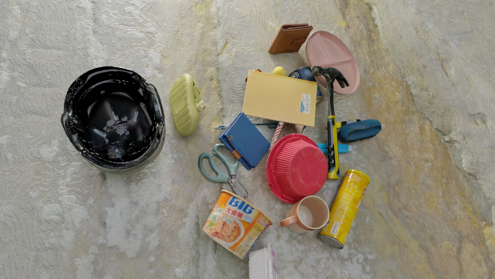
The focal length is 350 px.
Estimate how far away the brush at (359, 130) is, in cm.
107.4
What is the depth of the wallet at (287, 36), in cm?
110.3
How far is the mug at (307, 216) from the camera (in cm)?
91.4
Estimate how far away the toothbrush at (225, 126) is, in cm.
102.7
